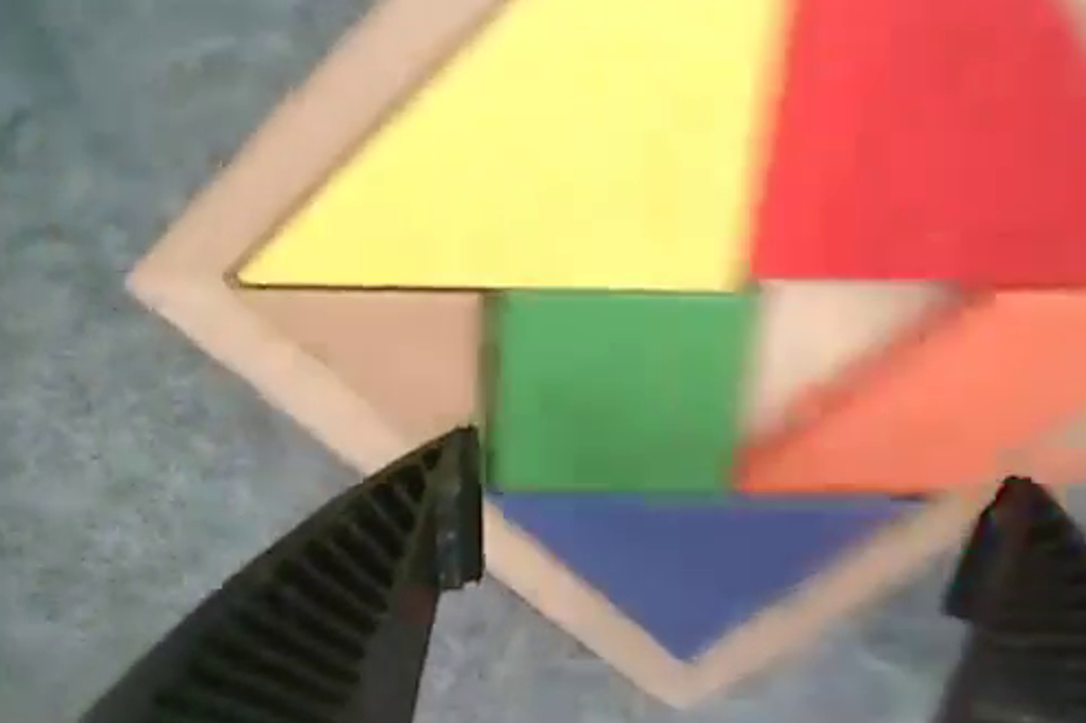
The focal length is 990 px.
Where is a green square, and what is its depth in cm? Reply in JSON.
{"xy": [614, 394], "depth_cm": 15.7}
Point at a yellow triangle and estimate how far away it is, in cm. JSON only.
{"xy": [579, 152], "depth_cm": 14.1}
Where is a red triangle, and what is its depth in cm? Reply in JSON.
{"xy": [957, 143], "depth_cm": 14.0}
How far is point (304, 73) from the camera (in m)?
0.138
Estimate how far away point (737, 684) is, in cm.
19.4
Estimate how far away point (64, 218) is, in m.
0.147
